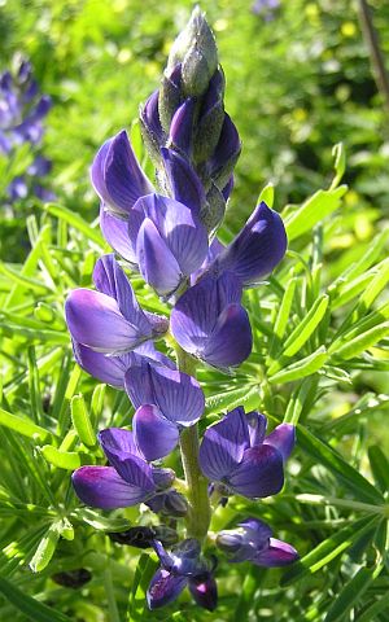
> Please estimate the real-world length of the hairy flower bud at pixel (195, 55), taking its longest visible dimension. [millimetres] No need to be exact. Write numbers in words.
Twelve millimetres.
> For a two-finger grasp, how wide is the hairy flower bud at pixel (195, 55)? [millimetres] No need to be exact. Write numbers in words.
Seven millimetres.
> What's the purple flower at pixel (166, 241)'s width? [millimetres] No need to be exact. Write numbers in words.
Ten millimetres.
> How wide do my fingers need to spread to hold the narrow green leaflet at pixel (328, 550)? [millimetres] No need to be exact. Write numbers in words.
Three millimetres.
